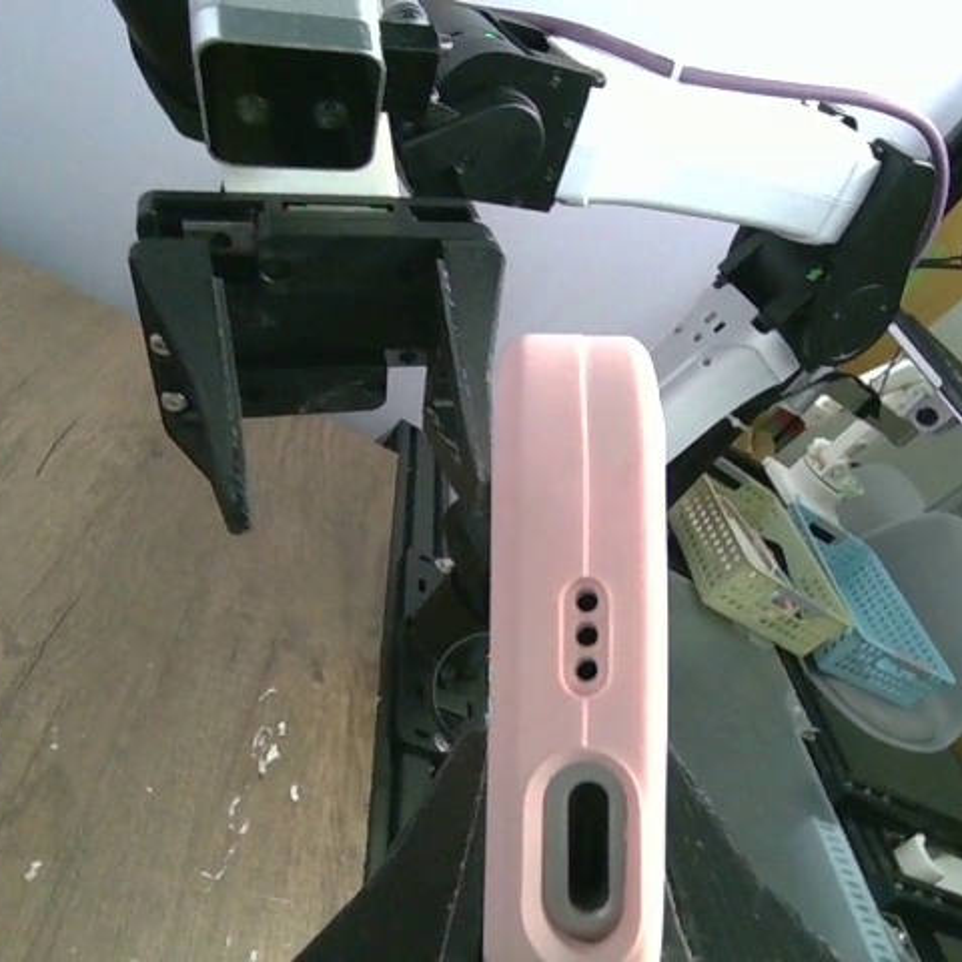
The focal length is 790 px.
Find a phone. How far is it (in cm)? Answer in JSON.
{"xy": [576, 802], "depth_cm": 5.5}
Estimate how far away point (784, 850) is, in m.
0.689
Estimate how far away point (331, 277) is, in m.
0.237
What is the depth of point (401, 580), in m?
0.632
